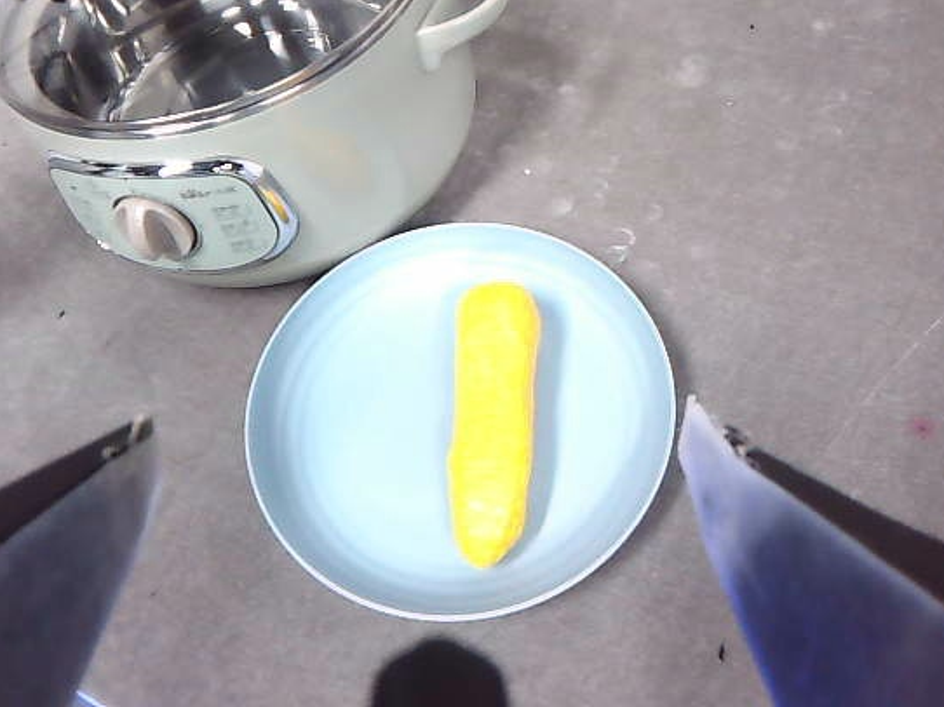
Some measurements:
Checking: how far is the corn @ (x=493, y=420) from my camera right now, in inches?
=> Approx. 13.3 in
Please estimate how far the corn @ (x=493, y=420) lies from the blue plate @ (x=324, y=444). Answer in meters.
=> Approx. 0.089 m
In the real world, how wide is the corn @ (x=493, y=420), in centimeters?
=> Approx. 3.5 cm
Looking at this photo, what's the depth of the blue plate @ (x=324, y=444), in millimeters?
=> Approx. 378 mm
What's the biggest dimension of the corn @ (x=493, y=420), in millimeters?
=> Approx. 128 mm
